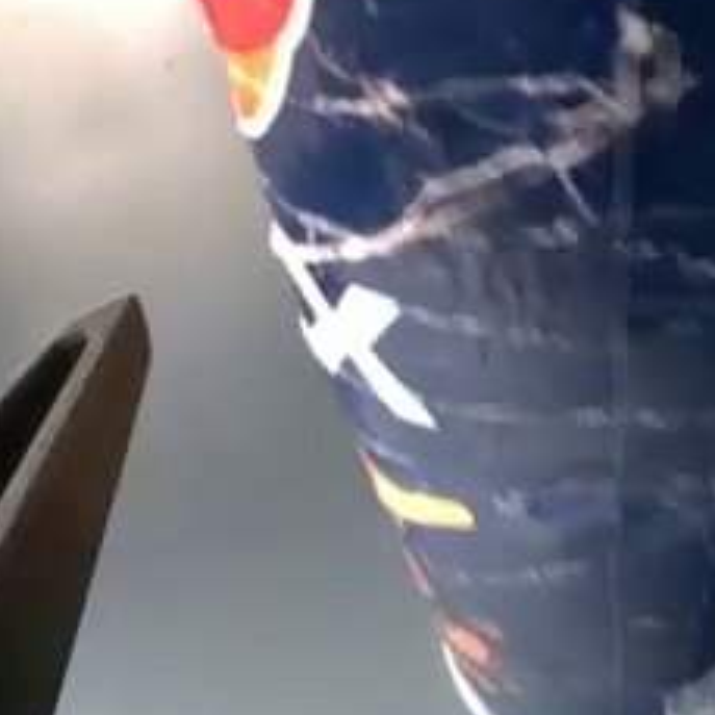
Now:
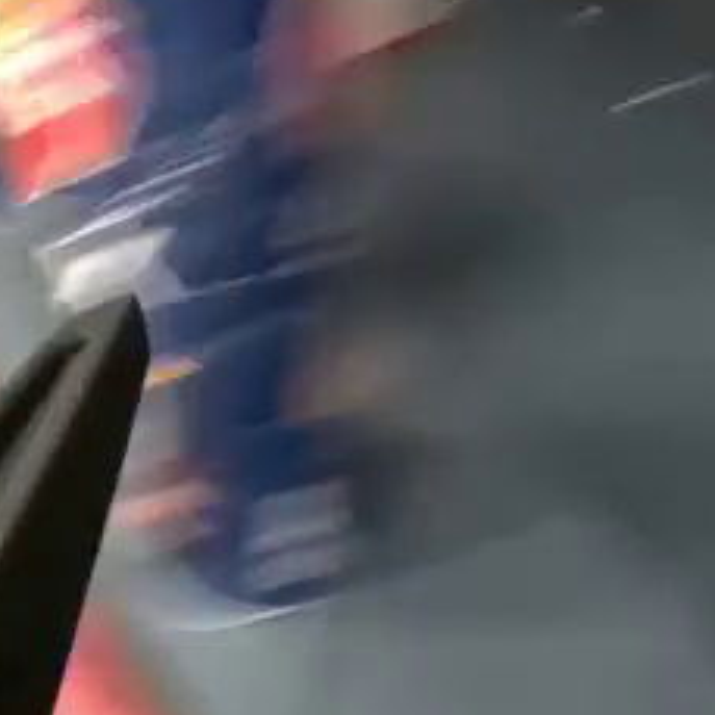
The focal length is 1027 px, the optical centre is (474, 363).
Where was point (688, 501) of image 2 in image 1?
out of view
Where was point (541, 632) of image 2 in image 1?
out of view
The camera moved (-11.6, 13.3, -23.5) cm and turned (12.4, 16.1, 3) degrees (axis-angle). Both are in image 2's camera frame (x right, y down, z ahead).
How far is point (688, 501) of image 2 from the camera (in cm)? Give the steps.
Match in image 1: out of view, so can't triangulate
Depth by eye: about 33.1 cm
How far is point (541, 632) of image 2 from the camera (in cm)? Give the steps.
Match in image 1: out of view, so can't triangulate
Depth by eye: about 29.1 cm
